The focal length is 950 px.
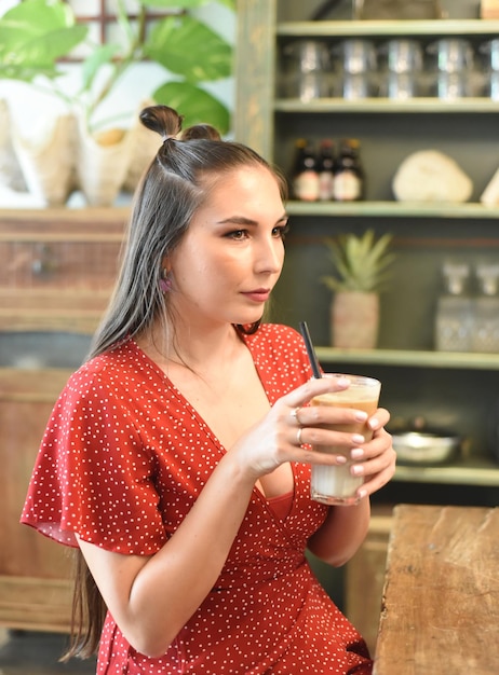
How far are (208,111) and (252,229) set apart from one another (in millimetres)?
1994

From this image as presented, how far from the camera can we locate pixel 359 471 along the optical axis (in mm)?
1236

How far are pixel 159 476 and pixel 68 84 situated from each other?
2534 mm

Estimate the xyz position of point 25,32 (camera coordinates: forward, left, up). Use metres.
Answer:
(3.32, 0.79, 1.07)

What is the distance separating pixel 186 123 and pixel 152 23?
543 millimetres

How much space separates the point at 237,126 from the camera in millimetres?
3066

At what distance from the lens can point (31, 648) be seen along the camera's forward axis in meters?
3.20

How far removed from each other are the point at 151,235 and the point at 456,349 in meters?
1.88

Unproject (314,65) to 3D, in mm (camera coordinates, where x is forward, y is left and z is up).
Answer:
(3150, -218, 909)

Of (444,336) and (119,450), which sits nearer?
(119,450)

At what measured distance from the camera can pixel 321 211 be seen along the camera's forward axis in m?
3.12

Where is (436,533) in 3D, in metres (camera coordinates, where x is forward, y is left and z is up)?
(1.71, -0.34, -0.35)

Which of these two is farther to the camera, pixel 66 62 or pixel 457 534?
pixel 66 62

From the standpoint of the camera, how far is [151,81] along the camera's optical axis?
3539mm

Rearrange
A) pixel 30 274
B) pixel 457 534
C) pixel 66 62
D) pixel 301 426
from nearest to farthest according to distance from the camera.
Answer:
pixel 301 426, pixel 457 534, pixel 30 274, pixel 66 62

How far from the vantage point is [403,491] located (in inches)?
134

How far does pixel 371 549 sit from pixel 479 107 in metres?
1.46

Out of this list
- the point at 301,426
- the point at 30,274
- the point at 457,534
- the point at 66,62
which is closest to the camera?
the point at 301,426

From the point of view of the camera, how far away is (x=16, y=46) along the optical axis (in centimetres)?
329

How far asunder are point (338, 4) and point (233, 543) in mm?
2393

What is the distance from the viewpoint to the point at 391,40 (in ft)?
10.3

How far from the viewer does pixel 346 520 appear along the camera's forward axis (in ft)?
5.21

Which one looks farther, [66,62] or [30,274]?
[66,62]
